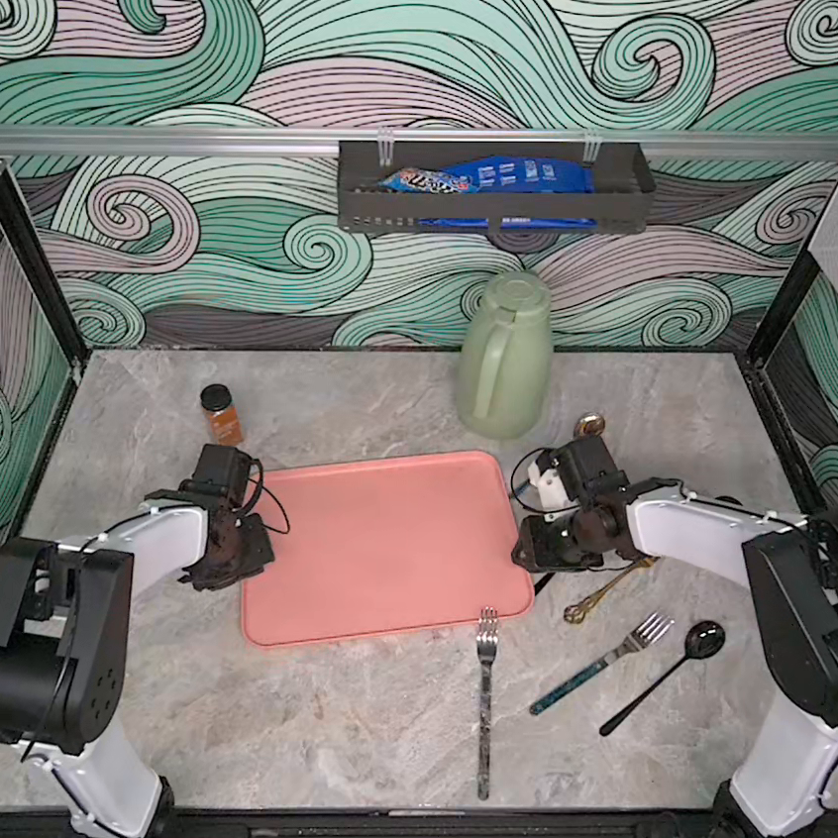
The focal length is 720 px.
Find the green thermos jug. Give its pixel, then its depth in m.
(505, 352), 0.949 m
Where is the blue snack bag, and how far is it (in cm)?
(488, 174), 94.3 cm
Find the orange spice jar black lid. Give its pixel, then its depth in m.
(216, 397), 1.040 m
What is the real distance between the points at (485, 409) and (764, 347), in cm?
57.5
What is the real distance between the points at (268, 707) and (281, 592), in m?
0.145
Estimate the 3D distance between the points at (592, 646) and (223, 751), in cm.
46.3
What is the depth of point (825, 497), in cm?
110.8
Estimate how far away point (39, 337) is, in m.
1.168
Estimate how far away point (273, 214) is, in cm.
108.4
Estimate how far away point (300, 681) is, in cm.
87.5
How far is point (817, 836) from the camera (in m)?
0.652
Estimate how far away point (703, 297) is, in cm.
121.0
